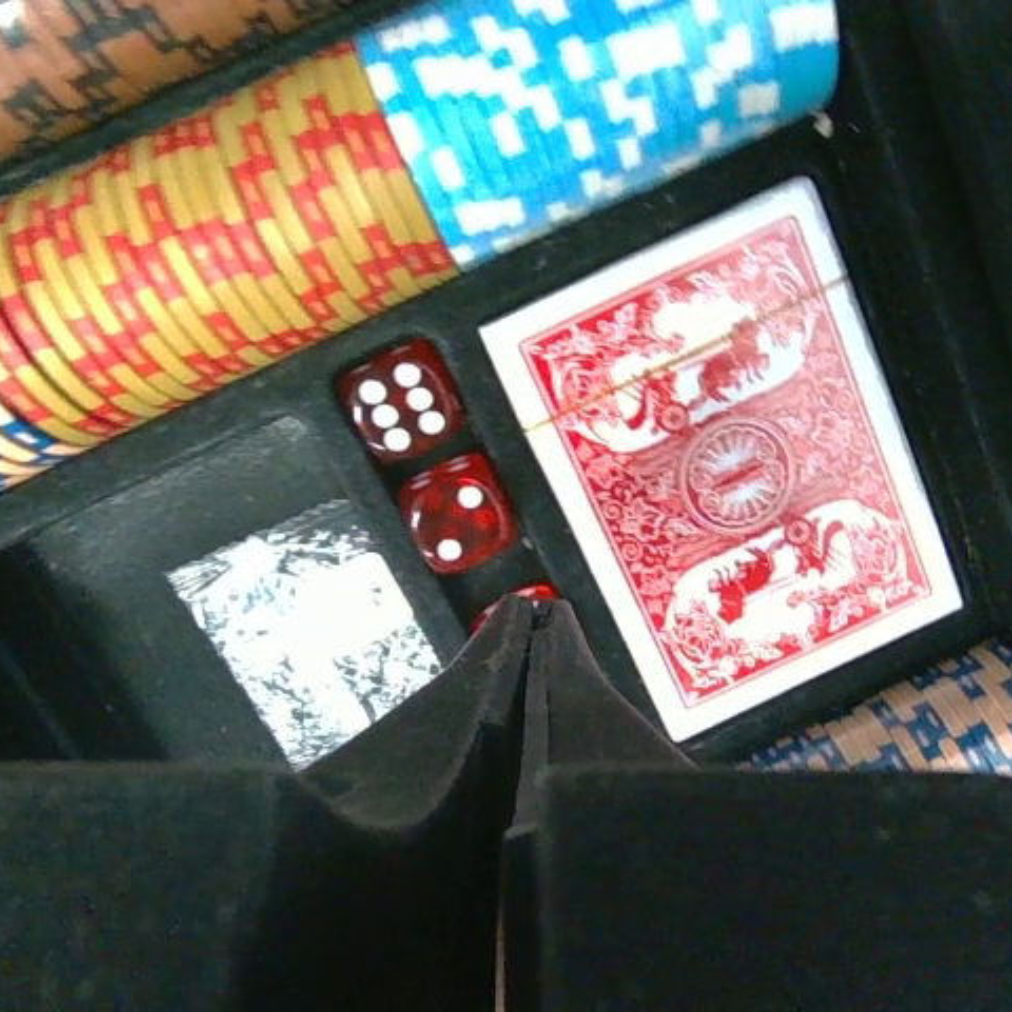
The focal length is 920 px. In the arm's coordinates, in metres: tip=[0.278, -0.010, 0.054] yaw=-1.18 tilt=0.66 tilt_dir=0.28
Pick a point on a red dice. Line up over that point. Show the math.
Red dice: at (456, 513)
Where the gripper would land: (527, 566)
Error right in the image ≈ -0.013 m
Error up in the image ≈ 0.012 m
Image right, in the arm's axes = (cos(yaw), sin(yaw)) = (cos(-1.18), sin(-1.18)) = (0.381, -0.925)
Image up, in the arm's axes = (-sin(yaw), cos(yaw)) = (0.925, 0.381)
Move = error right * image right + error up * image up = -0.013 * (0.381, -0.925) + 0.012 * (0.925, 0.381) = (0.006, 0.017) m
New position = tip + move = (0.278, -0.010) + (0.006, 0.017) = (0.284, 0.007) m
Distance to move = sqrt(0.006^2 + 0.017^2) = 0.018 m
Lined up before moving (within 0.02 m)? 0.018 < 0.02, so yes
